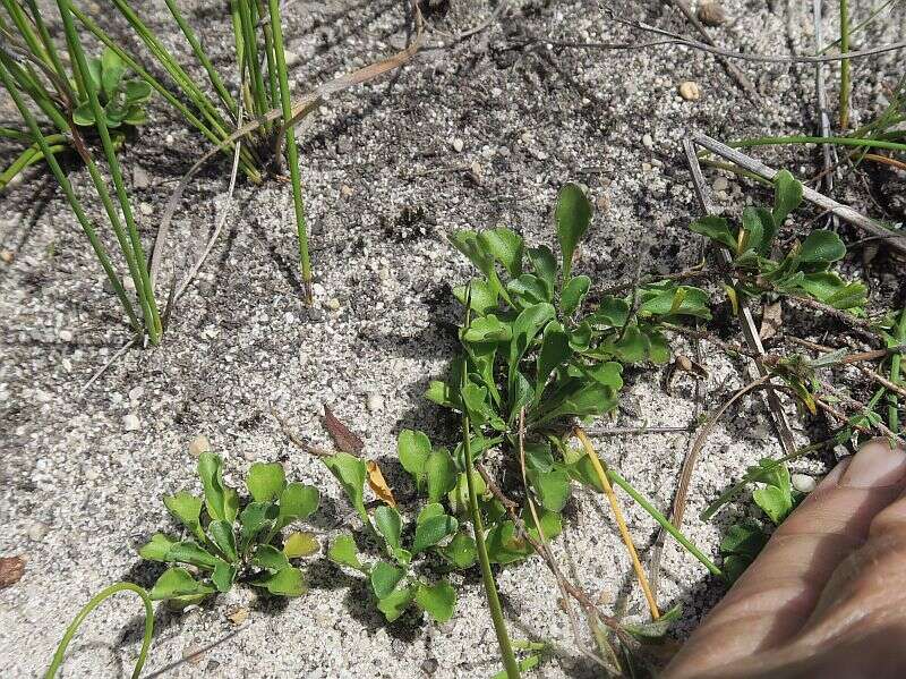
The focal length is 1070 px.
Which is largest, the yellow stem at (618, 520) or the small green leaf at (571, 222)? yellow stem
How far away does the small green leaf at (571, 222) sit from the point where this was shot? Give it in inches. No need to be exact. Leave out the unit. 8
